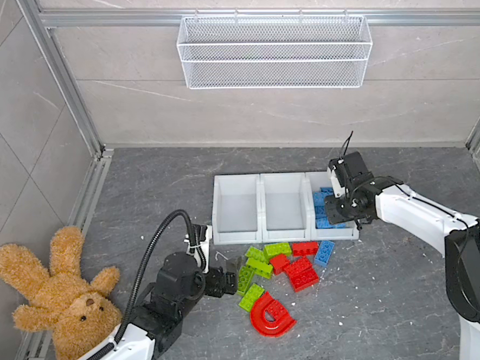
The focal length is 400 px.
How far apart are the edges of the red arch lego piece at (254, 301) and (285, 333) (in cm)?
9.7
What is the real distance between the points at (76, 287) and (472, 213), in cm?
101.1
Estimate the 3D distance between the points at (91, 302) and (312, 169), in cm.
68.0
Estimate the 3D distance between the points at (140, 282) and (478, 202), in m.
0.928
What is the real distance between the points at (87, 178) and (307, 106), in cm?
71.2
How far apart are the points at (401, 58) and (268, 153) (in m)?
0.459
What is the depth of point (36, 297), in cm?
83.0
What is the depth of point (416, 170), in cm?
118.1
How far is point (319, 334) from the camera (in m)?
0.866
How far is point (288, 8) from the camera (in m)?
0.928
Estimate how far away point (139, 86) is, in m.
1.097
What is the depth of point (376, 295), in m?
0.929
